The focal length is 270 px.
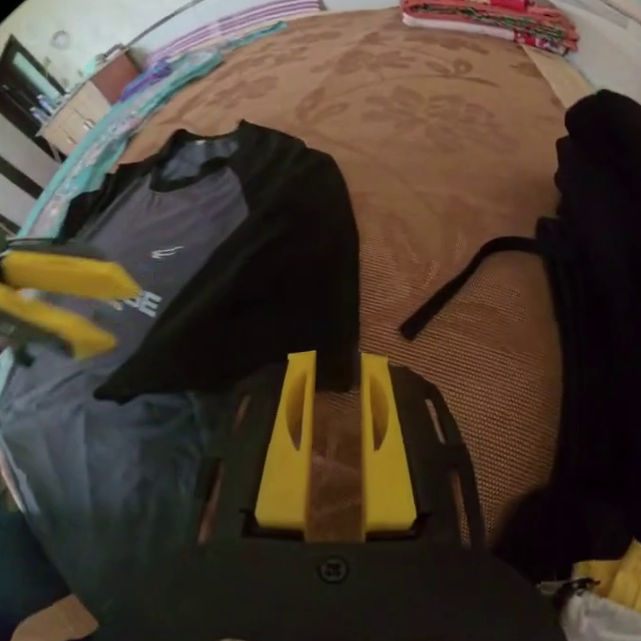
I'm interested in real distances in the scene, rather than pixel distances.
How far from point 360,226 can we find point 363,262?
0.139 ft

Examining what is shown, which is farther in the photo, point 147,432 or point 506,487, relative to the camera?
point 147,432

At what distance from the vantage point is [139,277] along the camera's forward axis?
0.302m

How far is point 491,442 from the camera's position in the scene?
14.4 cm

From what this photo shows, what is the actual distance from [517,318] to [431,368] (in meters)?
0.081

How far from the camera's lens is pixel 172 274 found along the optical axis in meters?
0.285

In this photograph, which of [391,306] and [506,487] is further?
[391,306]

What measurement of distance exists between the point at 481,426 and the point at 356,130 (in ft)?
1.200

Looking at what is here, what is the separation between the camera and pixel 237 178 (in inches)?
12.54

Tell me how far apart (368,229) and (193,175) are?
0.303m

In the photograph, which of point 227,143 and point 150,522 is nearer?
point 150,522

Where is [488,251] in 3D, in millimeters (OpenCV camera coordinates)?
(141, -63, 199)

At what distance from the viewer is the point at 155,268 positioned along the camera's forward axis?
298 millimetres

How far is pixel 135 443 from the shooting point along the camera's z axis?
215 millimetres

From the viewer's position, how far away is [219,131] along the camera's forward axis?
41.5 cm

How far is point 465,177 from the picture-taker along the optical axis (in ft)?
0.784

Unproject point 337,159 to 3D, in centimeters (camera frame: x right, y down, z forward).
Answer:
(1.8, -19.1, 29.2)

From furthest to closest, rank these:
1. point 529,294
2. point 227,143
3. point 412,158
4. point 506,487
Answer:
point 227,143 > point 412,158 > point 529,294 > point 506,487

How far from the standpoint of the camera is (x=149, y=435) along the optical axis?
21.4 cm

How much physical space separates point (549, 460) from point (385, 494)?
16.5cm

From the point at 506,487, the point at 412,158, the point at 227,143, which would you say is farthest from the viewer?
the point at 227,143

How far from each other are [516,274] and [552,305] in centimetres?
4.0

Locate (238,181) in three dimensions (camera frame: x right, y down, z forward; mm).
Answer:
(-104, -180, 317)
